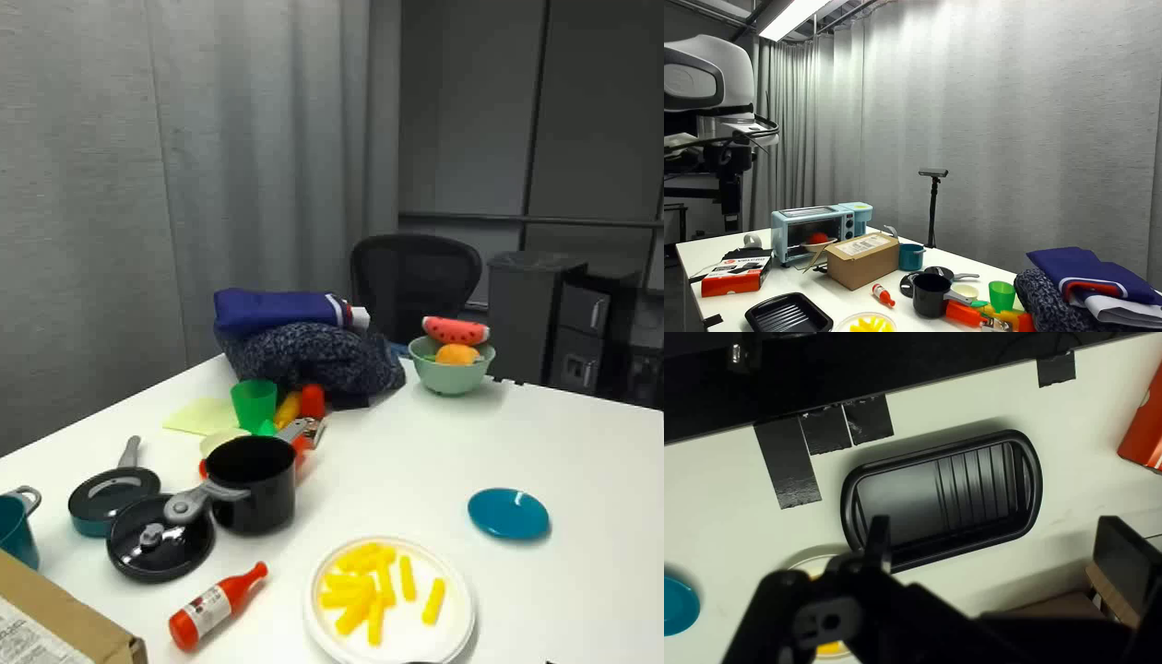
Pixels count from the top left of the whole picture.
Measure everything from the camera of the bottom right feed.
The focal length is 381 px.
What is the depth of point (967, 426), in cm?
46.9
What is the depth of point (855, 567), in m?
0.115
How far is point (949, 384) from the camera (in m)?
0.447
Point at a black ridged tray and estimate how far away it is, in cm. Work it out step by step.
Pixel: (941, 496)
Edges: (843, 528), (1041, 474)
Apparent size = sqrt((1041 - 843)^2 + (528 - 474)^2) = 205 px
Real size ≈ 25.5 cm
Distance from the camera = focal length * real size / apparent size = 381 * 25.5 / 205 = 47.4 cm
